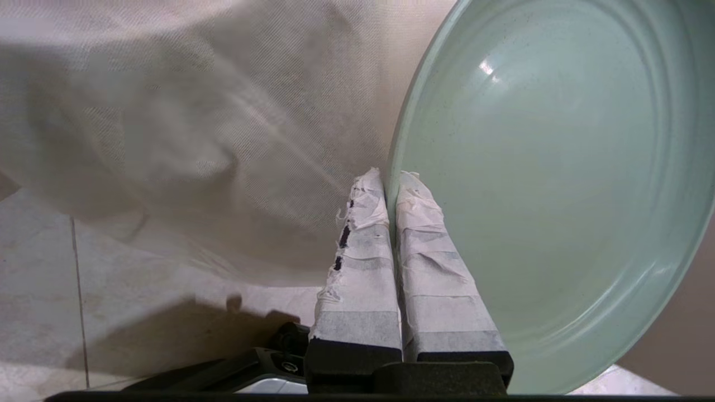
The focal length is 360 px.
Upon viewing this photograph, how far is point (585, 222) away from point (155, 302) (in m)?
0.60

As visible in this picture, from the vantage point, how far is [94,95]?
0.12 m

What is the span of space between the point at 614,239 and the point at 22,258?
2.200 feet

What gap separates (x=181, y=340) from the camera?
60.2cm

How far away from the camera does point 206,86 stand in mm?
137

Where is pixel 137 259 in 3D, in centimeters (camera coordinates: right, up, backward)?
(-34.1, -8.2, -55.4)

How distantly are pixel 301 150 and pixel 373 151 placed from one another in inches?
1.32

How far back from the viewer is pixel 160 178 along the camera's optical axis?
16.3cm

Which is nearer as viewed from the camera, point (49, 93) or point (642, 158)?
point (49, 93)

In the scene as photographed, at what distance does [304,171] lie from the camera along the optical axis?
0.17 metres

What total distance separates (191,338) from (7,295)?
0.823ft

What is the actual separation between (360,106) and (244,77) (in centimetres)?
5.0

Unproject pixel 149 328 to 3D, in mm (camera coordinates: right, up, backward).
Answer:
(-336, -195, -577)

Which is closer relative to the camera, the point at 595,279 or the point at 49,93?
the point at 49,93

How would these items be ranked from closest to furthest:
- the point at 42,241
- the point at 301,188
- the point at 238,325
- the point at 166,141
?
the point at 166,141
the point at 301,188
the point at 42,241
the point at 238,325

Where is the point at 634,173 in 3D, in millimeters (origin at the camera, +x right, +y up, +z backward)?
(151, 18, -197)

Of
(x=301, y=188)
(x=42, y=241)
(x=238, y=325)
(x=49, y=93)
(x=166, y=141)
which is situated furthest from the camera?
(x=238, y=325)

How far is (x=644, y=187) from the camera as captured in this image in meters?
0.20

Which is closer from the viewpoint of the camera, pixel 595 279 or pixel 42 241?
pixel 595 279

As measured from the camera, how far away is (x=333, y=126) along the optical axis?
0.534 feet

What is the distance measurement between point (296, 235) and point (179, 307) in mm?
496

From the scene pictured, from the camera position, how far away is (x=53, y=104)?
0.12 metres

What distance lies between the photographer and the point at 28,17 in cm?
10.4
